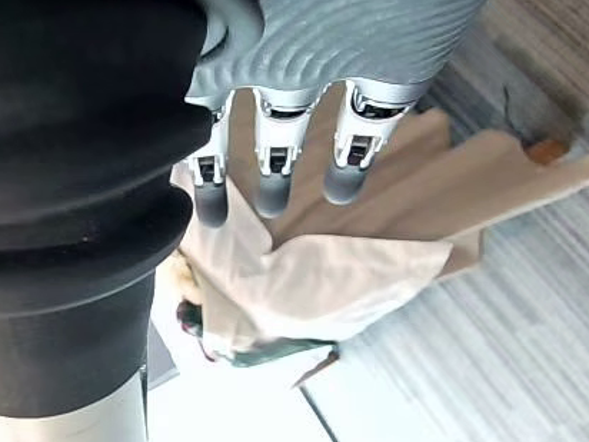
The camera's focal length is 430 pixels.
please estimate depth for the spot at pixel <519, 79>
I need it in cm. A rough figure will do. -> about 78 cm
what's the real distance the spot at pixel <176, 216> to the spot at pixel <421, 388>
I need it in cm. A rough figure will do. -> about 162 cm
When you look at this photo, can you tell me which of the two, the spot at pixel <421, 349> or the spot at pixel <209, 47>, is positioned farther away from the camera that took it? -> the spot at pixel <421, 349>
